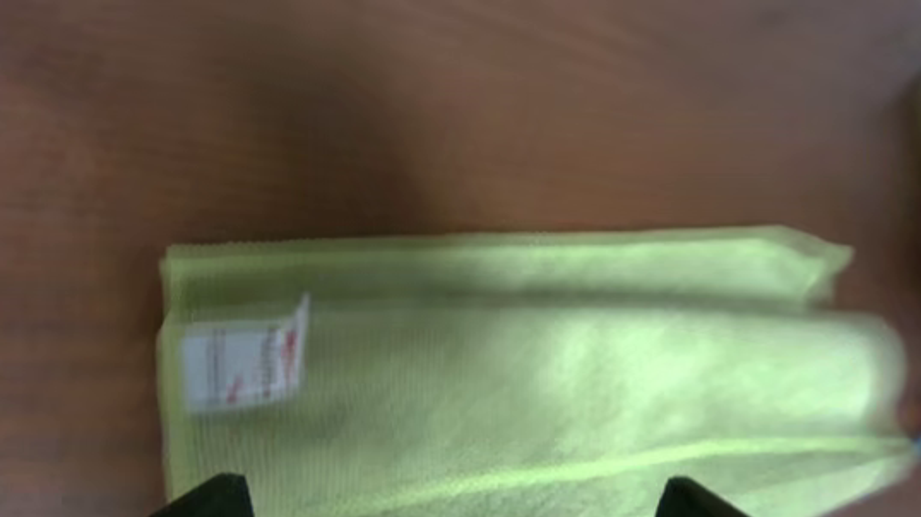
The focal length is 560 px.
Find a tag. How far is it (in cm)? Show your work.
Position in the image: (242, 353)
Opposite edges: (183, 376), (303, 346)
Span in the image = √((303 − 183)² + (376 − 346)²) = 124 px
Actual span ≈ 3.4 cm
Distance = focal length × actual span ÷ span in the image = 560 × 3.4 ÷ 124 = 15.4 cm
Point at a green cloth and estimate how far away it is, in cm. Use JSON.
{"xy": [545, 370], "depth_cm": 19.4}
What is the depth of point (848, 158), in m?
0.302
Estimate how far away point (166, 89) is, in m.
0.174
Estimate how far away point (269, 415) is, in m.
0.159
